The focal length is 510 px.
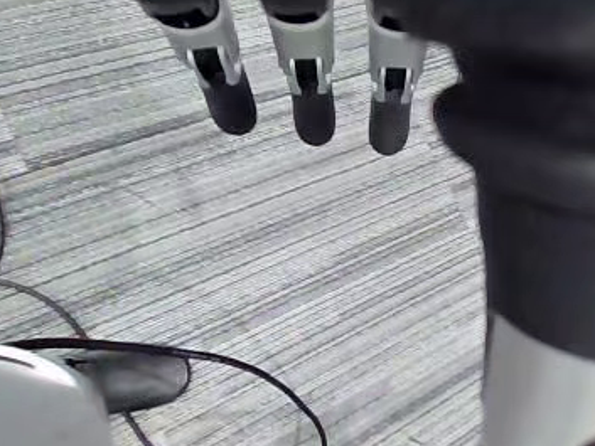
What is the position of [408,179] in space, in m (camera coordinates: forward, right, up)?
(0.671, 0.149, 0.058)

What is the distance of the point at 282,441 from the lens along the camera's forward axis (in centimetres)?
55.3

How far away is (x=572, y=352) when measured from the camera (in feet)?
0.210

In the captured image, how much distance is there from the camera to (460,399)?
0.601m

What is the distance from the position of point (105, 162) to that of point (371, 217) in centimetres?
30.9

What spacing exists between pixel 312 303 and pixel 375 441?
0.175 meters

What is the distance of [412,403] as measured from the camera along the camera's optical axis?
0.589 metres

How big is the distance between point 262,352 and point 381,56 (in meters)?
0.470

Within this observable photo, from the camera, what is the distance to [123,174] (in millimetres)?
602

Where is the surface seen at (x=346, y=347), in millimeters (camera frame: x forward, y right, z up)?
(595, 58, -149)

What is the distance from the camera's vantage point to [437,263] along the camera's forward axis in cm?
64.7

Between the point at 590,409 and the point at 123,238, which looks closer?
the point at 590,409

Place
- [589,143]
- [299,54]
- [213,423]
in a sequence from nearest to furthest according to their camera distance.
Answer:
[589,143] → [299,54] → [213,423]

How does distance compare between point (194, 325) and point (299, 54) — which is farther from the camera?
point (194, 325)

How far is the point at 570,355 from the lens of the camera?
0.207 feet

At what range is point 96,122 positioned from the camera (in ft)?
2.000

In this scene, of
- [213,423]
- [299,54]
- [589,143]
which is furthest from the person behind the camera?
[213,423]

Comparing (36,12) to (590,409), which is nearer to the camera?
(590,409)

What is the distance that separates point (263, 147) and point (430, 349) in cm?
32.5

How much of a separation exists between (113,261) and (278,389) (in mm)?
224

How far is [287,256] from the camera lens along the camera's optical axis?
613 millimetres

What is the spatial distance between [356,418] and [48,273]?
1.182 feet

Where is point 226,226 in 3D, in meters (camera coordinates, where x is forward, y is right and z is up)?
(0.609, -0.080, -0.005)
